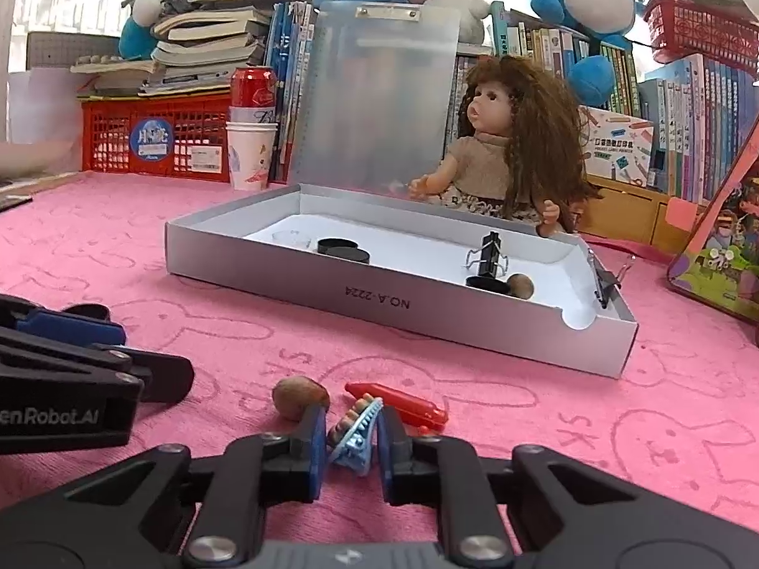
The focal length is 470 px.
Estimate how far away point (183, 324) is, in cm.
24.4
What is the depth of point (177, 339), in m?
0.23
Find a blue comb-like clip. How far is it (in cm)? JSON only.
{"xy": [353, 451], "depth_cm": 13.8}
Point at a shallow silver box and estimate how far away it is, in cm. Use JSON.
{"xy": [256, 243], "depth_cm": 27.4}
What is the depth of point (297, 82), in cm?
65.4
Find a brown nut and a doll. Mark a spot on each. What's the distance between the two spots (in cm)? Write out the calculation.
Brown nut: at (287, 392), depth ≈ 17.2 cm
Doll: at (516, 158), depth ≈ 50.8 cm
Offset across the image ≈ 30.2 cm
Depth offset = 50.8 - 17.2 = 33.6 cm
Straight-line distance = √(offset across the image² + depth offset²) = √(30.2² + 33.6²) = 45.2 cm
